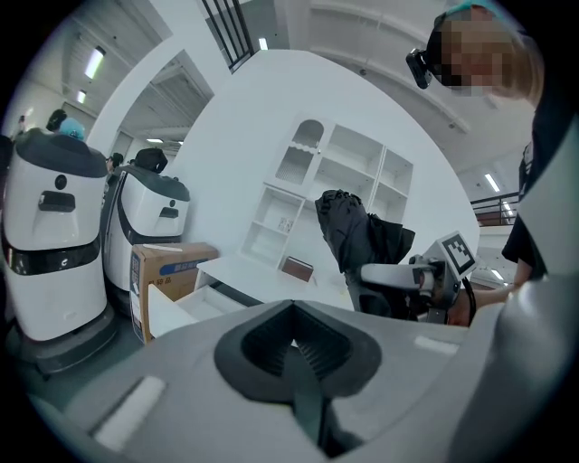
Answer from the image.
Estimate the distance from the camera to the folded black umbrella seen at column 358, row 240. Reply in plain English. Depth: 17.5 centimetres.
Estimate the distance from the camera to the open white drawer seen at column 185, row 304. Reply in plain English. Depth: 43.3 centimetres.
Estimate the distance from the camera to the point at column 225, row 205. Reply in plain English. Depth: 113.0 centimetres.
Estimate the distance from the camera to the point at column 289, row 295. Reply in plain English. Depth: 60.3 centimetres.
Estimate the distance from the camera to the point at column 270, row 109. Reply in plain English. Depth: 111.4 centimetres.
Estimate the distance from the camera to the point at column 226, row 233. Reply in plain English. Depth: 112.6 centimetres.
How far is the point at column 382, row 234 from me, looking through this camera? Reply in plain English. Close to 16.4 centimetres.
